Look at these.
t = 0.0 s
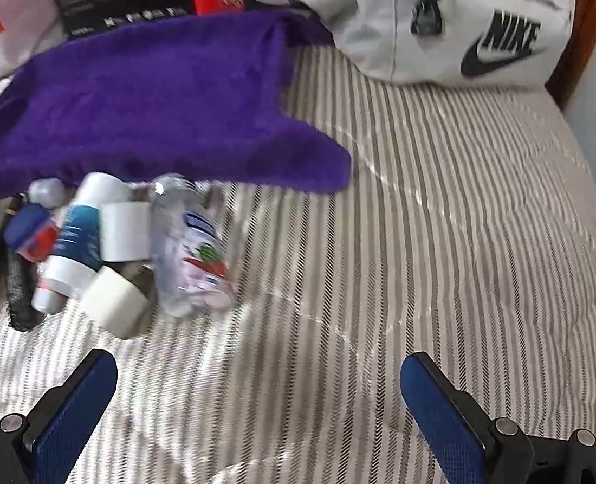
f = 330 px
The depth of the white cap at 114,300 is 150 mm.
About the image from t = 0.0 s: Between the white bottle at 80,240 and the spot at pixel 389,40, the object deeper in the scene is the spot at pixel 389,40.
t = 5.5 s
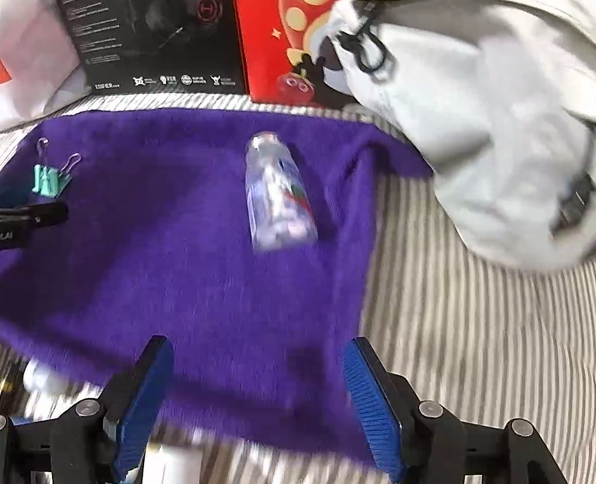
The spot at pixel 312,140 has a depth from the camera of 230 mm.
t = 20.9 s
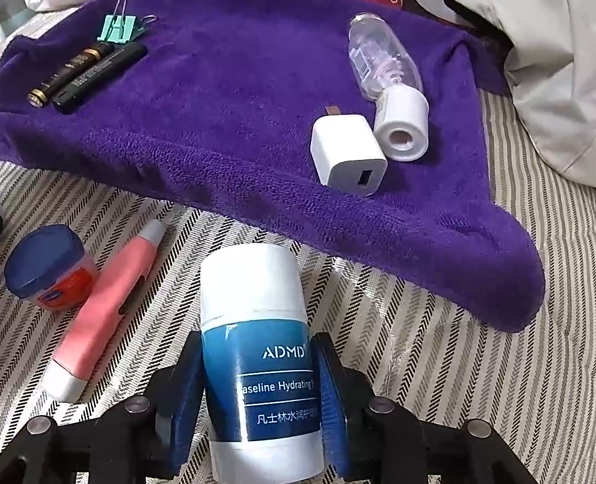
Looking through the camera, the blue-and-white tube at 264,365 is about 90 mm away.
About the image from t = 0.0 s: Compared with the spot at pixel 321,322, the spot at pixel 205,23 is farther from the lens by 111 mm.
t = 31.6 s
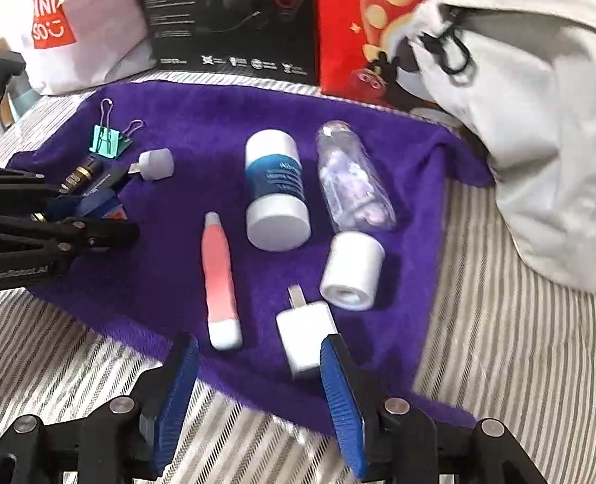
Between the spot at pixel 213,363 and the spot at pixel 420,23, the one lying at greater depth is the spot at pixel 420,23.
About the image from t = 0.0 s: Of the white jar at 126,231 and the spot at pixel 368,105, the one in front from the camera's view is the white jar at 126,231.
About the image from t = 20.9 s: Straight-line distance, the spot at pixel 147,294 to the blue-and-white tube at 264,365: 67 mm.
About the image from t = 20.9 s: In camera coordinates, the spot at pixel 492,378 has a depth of 123 mm.
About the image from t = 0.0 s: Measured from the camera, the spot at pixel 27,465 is 44 mm away.
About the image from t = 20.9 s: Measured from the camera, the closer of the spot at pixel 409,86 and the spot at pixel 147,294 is the spot at pixel 147,294.
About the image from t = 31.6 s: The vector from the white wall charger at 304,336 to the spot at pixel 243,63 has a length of 302 mm.
